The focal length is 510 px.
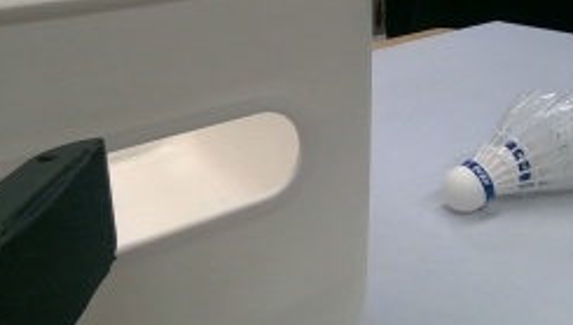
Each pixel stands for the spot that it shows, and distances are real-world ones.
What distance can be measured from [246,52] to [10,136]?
2.21 inches

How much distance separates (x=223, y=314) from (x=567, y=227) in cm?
19.9

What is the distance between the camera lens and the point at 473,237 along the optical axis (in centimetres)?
26.6

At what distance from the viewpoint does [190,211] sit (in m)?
0.298

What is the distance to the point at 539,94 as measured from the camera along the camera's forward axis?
0.978 feet

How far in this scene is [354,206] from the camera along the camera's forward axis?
0.176 m

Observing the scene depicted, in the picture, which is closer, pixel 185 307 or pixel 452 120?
pixel 185 307

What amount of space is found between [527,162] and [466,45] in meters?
0.364

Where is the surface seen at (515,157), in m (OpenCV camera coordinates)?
(0.129, -0.003, 0.283)

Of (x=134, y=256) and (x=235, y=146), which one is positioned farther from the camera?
(x=235, y=146)

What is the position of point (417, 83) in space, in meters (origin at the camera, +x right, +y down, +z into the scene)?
(0.130, -0.079, 0.495)

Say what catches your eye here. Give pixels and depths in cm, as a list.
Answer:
- shuttlecock (550, 141): 28.6 cm

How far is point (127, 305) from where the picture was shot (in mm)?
136

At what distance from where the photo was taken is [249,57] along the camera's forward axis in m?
0.127

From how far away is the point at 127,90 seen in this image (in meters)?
0.114

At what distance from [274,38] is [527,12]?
4.371 feet

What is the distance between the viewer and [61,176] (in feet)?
0.251

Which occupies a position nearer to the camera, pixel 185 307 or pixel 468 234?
pixel 185 307
